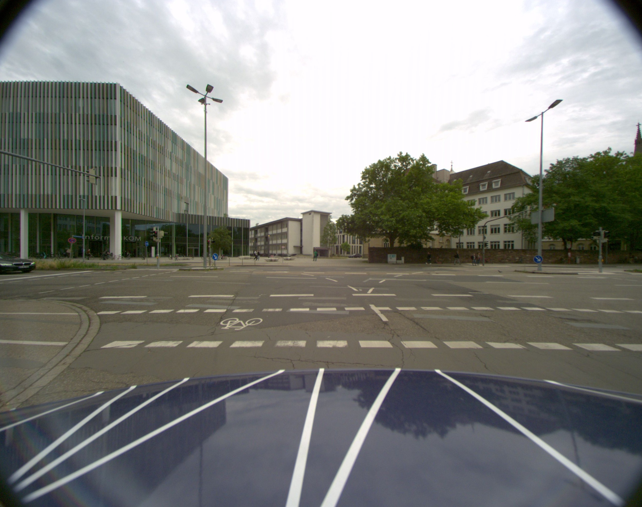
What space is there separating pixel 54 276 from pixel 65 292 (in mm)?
8255

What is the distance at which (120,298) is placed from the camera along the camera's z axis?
8220 millimetres

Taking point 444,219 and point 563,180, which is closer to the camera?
point 444,219

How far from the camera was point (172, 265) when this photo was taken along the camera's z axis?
27.2 metres

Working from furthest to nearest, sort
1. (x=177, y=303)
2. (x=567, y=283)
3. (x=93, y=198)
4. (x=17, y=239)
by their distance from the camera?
(x=17, y=239) > (x=93, y=198) > (x=567, y=283) > (x=177, y=303)

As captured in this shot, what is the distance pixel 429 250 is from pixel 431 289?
81.2 ft

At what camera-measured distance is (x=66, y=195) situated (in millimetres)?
35336

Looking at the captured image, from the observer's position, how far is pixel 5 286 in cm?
1087

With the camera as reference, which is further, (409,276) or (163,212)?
(163,212)

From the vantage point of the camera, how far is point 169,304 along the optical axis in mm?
7183

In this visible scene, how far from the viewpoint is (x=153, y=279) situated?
44.2ft

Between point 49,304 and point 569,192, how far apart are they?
5408 cm

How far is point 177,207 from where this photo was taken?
167 ft

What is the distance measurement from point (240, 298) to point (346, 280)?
19.8ft

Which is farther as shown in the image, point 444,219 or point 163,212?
point 163,212

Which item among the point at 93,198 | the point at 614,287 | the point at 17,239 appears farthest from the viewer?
the point at 17,239

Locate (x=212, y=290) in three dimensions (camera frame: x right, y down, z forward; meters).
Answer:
(-4.77, 1.48, 9.79)

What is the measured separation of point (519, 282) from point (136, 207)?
51.5 metres

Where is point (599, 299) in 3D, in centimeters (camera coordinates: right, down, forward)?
(935, 148, 762)

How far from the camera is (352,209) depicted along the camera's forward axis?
3838 cm

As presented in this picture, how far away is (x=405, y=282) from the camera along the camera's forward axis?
11613 millimetres

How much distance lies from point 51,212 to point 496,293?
60794 millimetres

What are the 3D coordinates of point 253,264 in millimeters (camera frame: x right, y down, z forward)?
(-8920, 1100, 29221)
